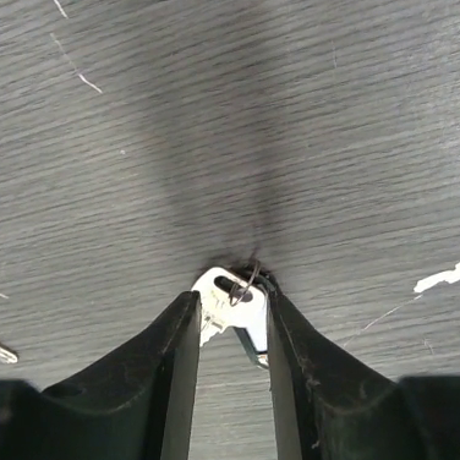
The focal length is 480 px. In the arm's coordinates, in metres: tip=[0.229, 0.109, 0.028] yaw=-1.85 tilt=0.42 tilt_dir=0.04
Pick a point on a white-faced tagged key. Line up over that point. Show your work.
White-faced tagged key: at (223, 291)
Where the gripper would land: (239, 276)
Offset right in the picture ≈ -0.005 m
Offset up in the picture ≈ -0.007 m
Picture right, in the arm's axes = (cos(yaw), sin(yaw)) = (cos(-1.85), sin(-1.85)) = (-0.276, -0.961)
Picture up, in the arm's axes = (-sin(yaw), cos(yaw)) = (0.961, -0.276)
Move = offset right × picture right + offset up × picture up = -0.005 × (-0.276, -0.961) + (-0.007) × (0.961, -0.276) = (-0.005, 0.007) m
Target = tip + move = (0.229, 0.109) + (-0.005, 0.007) = (0.224, 0.116) m
Length of the move = √((-0.005)² + 0.007²) = 0.009 m
Already lined up (within 0.02 m)? 0.009 < 0.02, so yes
